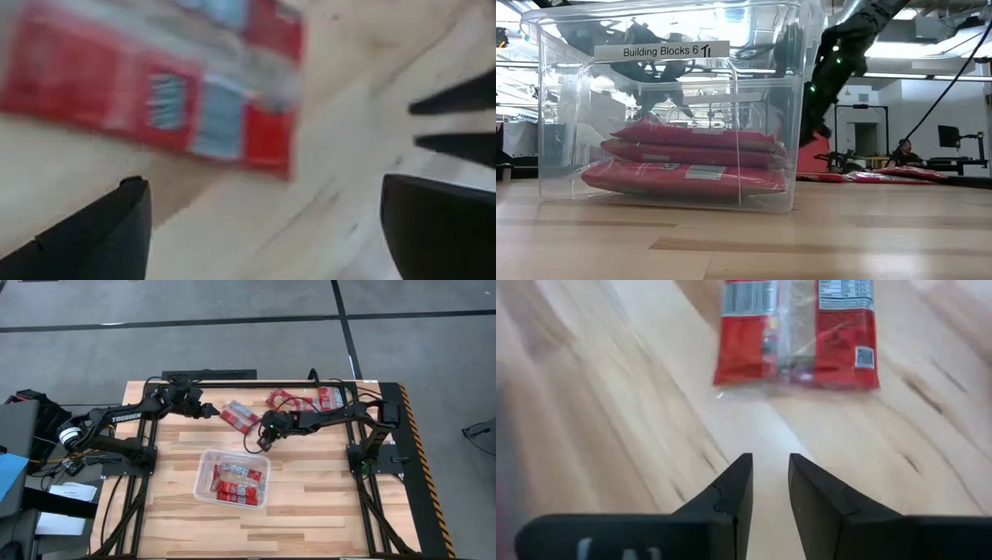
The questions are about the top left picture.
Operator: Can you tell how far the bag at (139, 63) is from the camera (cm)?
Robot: 21.9 cm
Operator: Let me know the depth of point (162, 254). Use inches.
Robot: 9.1 in
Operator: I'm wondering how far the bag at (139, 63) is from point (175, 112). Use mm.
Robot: 29 mm
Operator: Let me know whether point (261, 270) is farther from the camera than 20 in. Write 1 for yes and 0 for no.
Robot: 0
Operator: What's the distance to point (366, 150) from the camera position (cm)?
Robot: 37.6 cm
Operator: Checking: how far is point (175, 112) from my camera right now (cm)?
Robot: 23.2 cm
